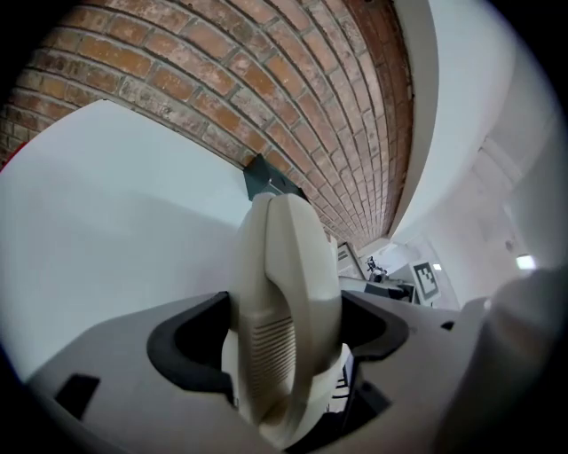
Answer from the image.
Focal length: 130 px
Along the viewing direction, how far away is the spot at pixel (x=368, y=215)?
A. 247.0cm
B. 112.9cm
B
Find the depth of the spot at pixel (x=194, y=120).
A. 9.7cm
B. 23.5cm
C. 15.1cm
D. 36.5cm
B
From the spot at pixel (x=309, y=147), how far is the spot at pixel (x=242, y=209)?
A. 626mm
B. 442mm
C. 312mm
C
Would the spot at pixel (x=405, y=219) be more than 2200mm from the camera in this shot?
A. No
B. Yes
A
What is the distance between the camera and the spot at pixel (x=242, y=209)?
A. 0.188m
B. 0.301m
B
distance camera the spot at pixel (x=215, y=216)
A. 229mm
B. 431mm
A
